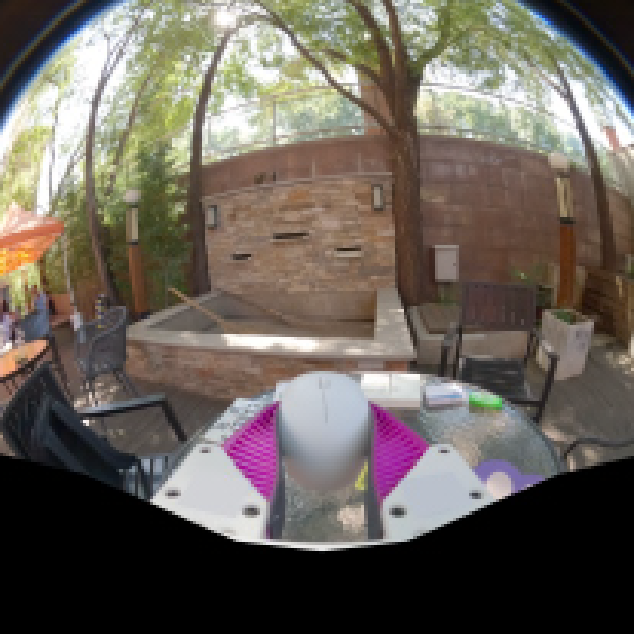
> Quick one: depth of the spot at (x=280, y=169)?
around 127.0 in
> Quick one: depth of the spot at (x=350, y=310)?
around 133.5 in
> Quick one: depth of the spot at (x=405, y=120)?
around 91.3 in
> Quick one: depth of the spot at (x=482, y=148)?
around 99.2 in
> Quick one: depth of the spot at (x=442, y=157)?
around 107.5 in
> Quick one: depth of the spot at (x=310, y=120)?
around 115.2 in
